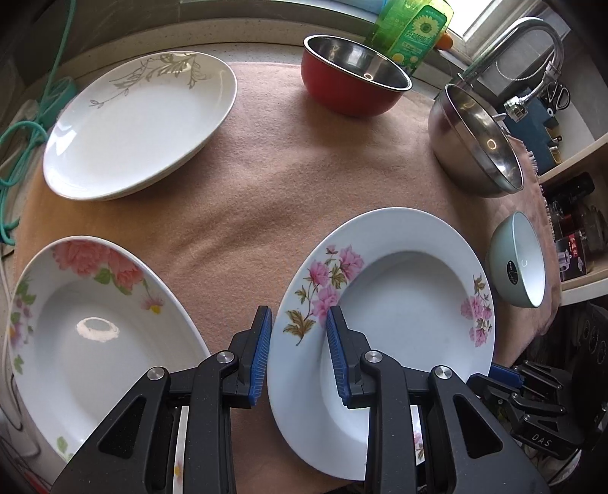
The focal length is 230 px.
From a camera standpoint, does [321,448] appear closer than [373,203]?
Yes

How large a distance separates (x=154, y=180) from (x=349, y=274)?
131 millimetres

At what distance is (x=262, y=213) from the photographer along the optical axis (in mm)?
152

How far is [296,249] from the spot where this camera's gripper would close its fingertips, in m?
0.045

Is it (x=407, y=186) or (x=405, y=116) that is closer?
(x=407, y=186)

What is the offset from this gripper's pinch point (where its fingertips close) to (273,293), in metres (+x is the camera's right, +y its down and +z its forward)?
(-0.016, -0.010, 0.014)

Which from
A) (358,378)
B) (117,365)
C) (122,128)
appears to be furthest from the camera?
(122,128)

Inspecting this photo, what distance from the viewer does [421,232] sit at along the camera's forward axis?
0.153 m

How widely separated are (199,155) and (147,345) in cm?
13.4

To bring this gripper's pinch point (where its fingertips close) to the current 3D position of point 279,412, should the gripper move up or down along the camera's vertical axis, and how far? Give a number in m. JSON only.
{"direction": "down", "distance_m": 0.049}

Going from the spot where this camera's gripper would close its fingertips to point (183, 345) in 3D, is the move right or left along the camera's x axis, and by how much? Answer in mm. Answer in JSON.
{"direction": "left", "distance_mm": 58}

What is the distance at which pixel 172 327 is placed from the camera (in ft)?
0.330

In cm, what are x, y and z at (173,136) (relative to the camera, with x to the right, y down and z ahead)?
(-10.1, -9.3, 15.0)

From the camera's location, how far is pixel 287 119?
181 mm

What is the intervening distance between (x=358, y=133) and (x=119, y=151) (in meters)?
0.214

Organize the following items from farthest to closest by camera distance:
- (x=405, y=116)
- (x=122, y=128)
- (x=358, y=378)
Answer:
(x=405, y=116) → (x=122, y=128) → (x=358, y=378)

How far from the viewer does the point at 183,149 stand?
15.0 cm

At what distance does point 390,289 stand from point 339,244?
0.056 m

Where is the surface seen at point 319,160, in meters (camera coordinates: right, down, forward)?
(0.016, -0.072, 0.173)

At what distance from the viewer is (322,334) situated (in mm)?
125

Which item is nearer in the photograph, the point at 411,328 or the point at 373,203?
the point at 411,328

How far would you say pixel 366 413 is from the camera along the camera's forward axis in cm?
12.9

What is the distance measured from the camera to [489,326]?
0.500 feet

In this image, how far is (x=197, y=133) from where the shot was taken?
0.510 feet

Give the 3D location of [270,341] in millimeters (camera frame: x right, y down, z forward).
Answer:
(-15, 44, 111)

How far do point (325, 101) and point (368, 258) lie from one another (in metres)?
0.151

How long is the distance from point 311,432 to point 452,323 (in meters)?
0.141
